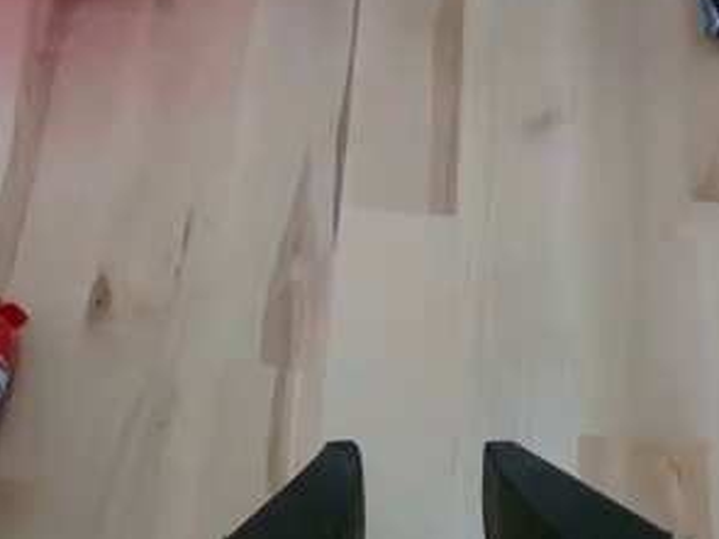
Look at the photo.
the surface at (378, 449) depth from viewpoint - 26.1cm
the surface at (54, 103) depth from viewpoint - 32.1cm
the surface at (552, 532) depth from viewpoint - 7.6cm
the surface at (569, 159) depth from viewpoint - 30.7cm
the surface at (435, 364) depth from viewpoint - 27.3cm
